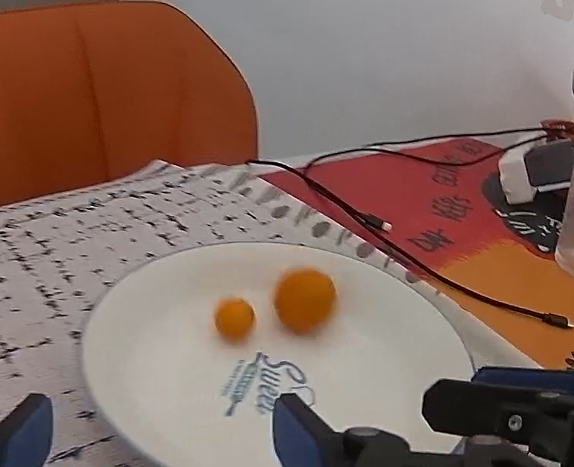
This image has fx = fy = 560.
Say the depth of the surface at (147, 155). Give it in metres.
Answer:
Estimated at 0.826 metres.
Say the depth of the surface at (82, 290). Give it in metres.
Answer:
Estimated at 0.356 metres.
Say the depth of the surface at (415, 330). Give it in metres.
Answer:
Estimated at 0.324 metres.
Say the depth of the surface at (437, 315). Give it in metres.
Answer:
Estimated at 0.323 metres.
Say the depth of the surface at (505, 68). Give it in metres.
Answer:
Estimated at 0.838 metres.
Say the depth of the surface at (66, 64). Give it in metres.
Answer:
Estimated at 0.721 metres.
